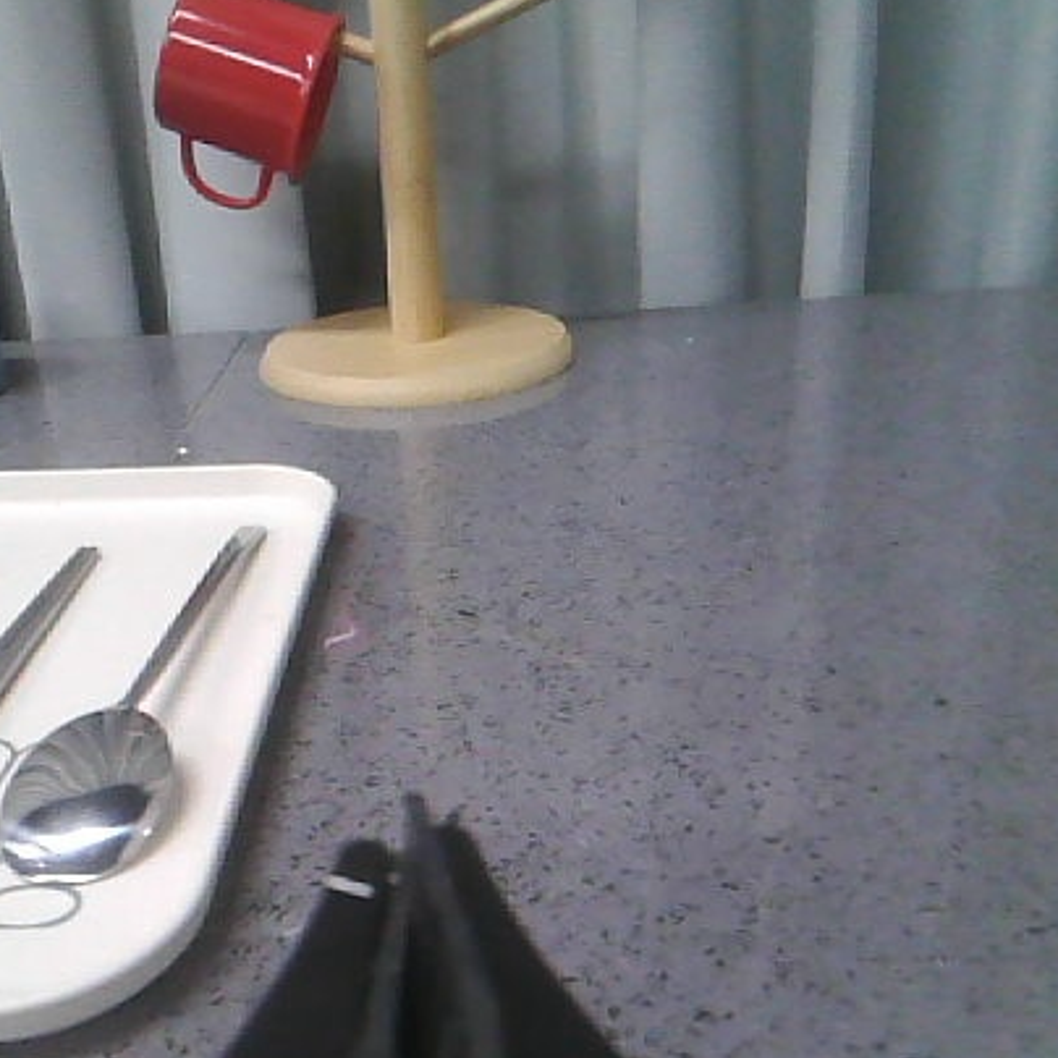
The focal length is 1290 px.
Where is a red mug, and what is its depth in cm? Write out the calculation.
Location: (244, 79)
Edges: (154, 73), (323, 123)
Apparent span = √((323 − 154)² + (123 − 73)²) = 176 px
Real span ≈ 7.4 cm
Depth = focal length × real span / apparent span = 1290 × 7.4 / 176 = 54.2 cm
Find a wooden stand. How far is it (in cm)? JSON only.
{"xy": [415, 336], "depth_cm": 60.9}
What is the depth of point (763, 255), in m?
0.68
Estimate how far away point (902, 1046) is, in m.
0.21
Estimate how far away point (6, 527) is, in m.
0.45
